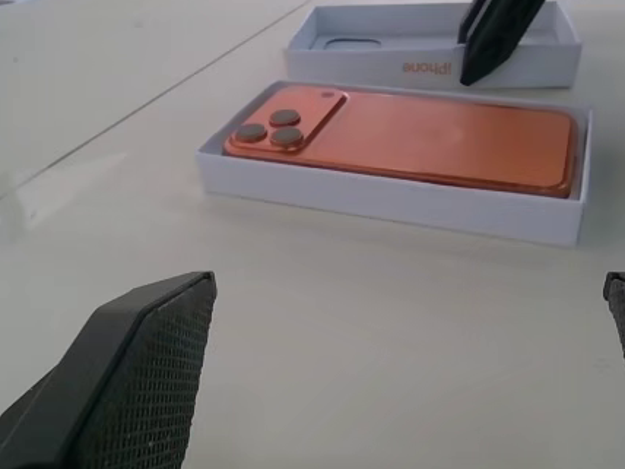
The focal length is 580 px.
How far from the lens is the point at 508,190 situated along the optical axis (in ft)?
0.74

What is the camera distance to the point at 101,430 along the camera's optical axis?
6.3 centimetres

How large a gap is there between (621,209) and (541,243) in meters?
0.04

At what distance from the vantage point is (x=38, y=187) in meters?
0.30

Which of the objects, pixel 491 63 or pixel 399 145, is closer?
pixel 399 145

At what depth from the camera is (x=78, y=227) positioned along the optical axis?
269mm

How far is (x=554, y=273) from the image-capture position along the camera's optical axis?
20.6 cm

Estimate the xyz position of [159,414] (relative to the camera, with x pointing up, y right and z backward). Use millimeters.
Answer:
(-24, -20, -77)

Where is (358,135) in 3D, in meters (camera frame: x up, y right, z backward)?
(0.046, 0.022, -0.270)

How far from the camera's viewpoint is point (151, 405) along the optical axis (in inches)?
2.93

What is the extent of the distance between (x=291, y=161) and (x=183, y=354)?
17.9cm

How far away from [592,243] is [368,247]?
8.7cm

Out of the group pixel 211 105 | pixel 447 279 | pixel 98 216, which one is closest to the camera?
pixel 447 279

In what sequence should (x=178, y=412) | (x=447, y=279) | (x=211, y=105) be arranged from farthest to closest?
(x=211, y=105) → (x=447, y=279) → (x=178, y=412)

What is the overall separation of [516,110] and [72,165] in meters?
0.23

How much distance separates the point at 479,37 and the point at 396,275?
0.18 metres

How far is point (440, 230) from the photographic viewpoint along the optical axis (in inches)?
9.37

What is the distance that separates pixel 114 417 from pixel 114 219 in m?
0.22

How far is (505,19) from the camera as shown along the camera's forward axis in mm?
310

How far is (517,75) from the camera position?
0.34m

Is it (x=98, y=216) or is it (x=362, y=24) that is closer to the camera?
(x=98, y=216)

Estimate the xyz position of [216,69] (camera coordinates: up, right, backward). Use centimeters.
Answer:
(11.6, -6.7, -41.4)

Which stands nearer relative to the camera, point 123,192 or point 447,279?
point 447,279
